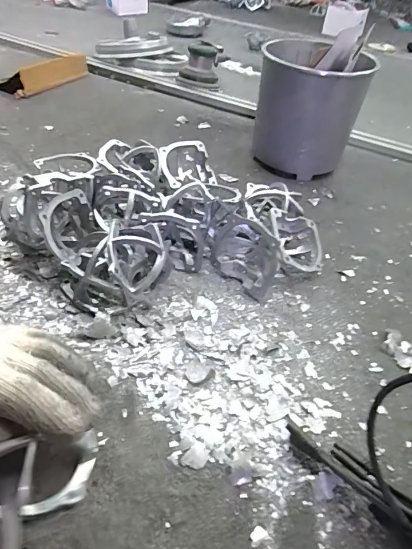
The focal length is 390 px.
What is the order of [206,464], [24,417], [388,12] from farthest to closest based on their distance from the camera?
[388,12] > [206,464] > [24,417]

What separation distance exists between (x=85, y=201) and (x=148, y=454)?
310 mm

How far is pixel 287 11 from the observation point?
202.7cm

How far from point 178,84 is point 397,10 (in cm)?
190.5

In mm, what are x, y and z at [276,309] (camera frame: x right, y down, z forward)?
(81, 41, 449)

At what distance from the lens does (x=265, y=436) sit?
33.3 cm

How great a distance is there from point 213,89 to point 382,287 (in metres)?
0.708

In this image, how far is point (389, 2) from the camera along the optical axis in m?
2.147

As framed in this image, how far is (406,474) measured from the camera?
32.2 centimetres

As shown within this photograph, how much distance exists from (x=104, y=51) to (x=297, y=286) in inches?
35.85

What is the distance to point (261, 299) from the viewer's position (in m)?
0.453

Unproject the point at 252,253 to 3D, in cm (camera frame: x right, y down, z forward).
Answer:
(5.9, -2.7, 49.2)

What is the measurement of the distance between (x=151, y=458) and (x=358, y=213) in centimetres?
49.7

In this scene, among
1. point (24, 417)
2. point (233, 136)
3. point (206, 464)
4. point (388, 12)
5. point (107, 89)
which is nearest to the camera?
point (24, 417)

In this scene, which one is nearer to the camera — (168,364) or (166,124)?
(168,364)

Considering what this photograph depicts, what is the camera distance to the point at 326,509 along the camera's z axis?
0.970ft

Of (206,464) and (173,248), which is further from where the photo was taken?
(173,248)

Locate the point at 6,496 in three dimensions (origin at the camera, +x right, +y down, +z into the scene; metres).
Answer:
(-0.139, 0.155, 0.270)

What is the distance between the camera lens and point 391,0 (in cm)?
214.7

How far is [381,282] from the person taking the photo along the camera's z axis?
50.2 centimetres

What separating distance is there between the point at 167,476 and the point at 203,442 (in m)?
0.039

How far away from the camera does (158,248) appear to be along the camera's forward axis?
0.412 meters

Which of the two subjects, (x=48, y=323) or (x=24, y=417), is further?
(x=48, y=323)
